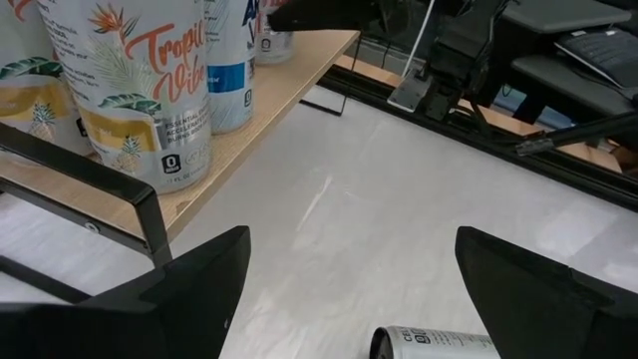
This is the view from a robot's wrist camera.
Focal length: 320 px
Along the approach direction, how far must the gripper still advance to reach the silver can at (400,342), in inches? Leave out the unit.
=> 3.4
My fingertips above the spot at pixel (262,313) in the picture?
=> yes
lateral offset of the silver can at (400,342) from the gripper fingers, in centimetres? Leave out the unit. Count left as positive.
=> -4.8
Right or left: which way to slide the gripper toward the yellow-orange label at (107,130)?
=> left
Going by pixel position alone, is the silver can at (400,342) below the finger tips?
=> yes
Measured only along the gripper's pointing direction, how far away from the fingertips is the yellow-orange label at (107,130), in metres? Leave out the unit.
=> 0.041
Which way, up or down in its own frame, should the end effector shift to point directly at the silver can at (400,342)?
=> down
